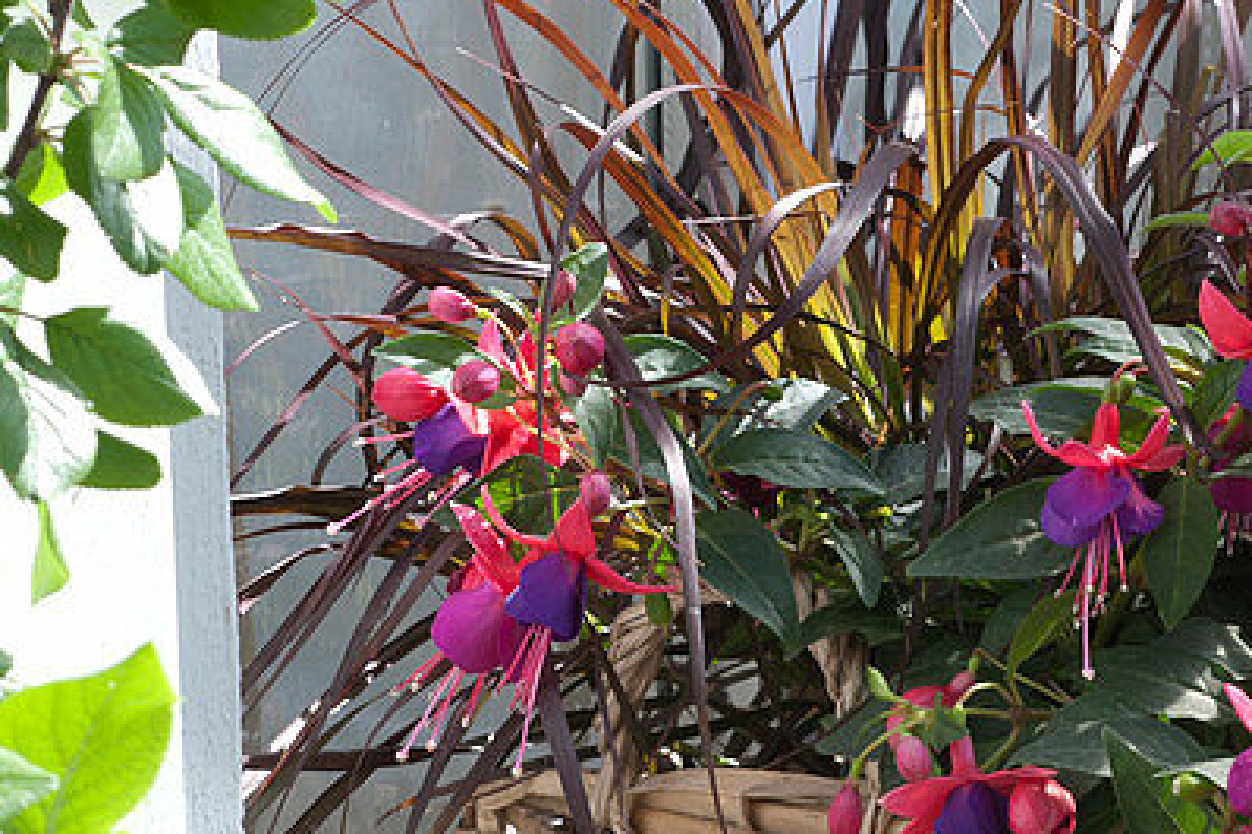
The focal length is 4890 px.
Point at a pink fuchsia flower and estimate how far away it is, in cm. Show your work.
Position in the image: (1099, 505)
Opposite edges: (1086, 656), (1108, 398)
Span in the image = sqrt((1108 - 1086)**2 + (656 - 398)**2) = 259 px
Physical span ~ 6.9 cm
Depth = focal length * physical span / span in the image = 4890 * 6.9 / 259 = 130.3 cm
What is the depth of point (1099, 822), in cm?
136.4
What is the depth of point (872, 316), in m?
1.457
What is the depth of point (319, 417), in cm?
164.1
